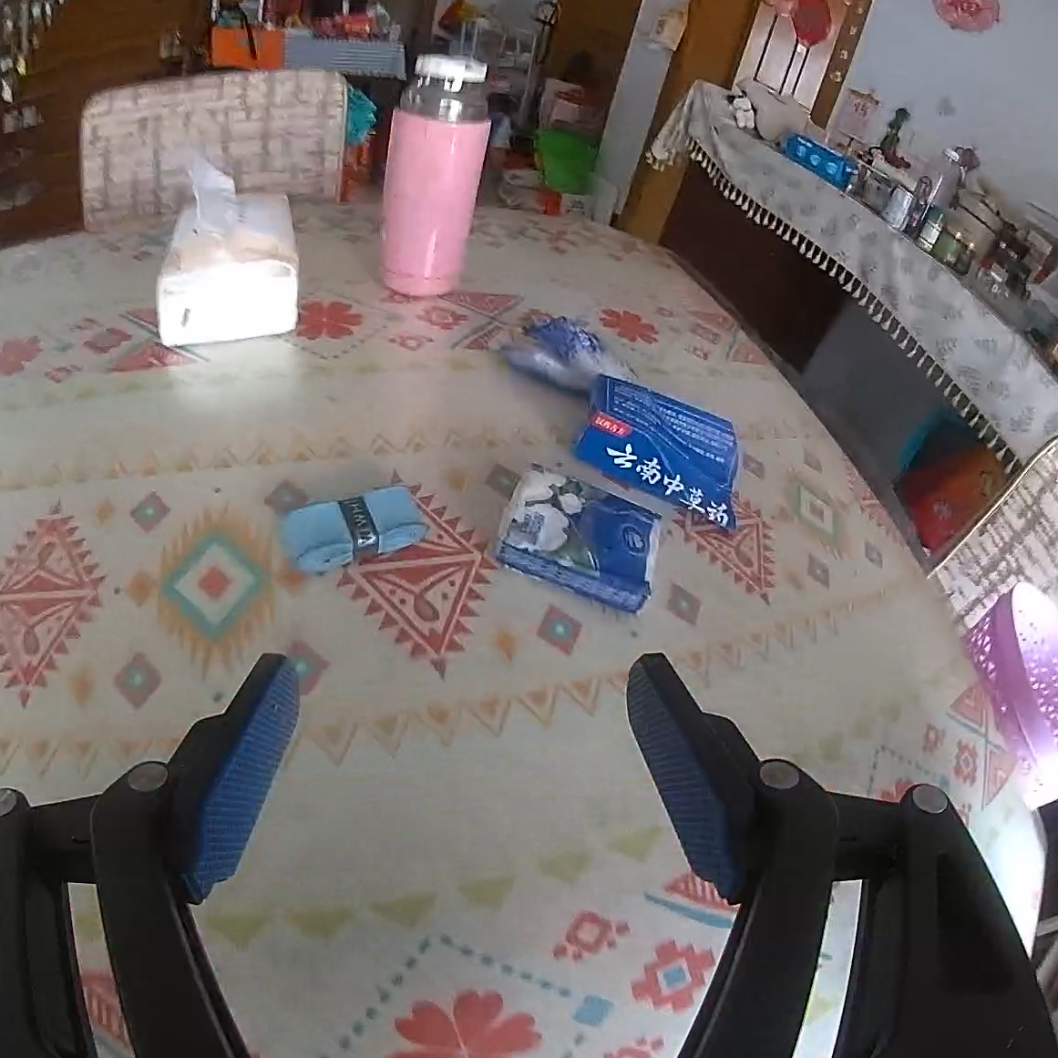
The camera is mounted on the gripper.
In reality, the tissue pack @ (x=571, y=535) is 73 mm wide.
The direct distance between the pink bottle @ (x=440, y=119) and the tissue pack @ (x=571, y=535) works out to 280 mm.
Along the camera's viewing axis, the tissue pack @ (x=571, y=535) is 251 mm out.
